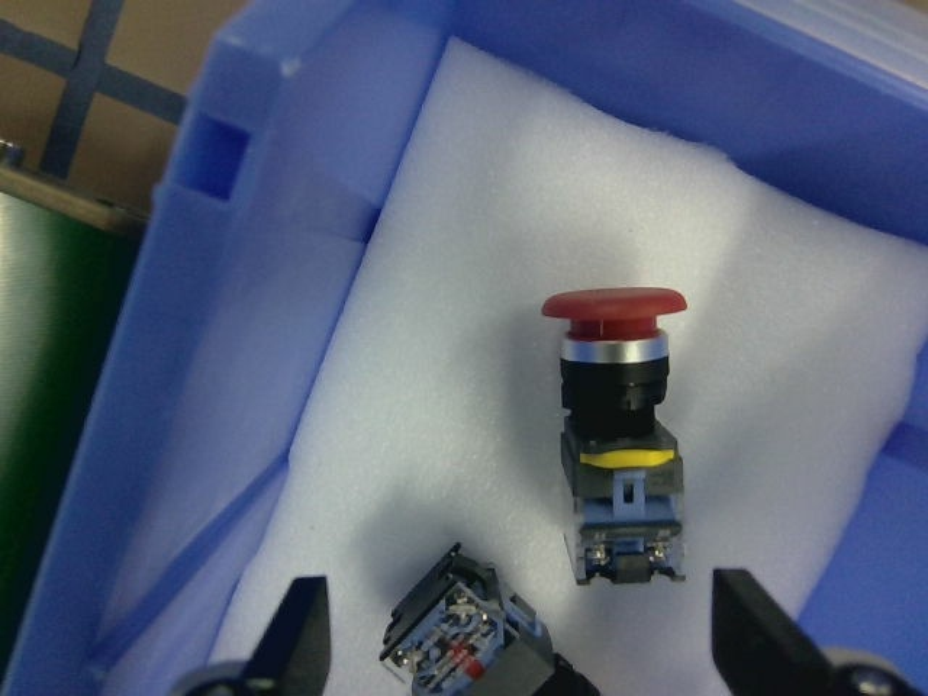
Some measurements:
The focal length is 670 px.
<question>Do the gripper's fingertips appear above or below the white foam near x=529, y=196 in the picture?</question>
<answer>Below.</answer>
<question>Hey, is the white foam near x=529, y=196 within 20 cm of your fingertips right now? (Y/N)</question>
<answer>Y.</answer>
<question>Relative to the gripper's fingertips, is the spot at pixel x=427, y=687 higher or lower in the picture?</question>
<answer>Lower.</answer>
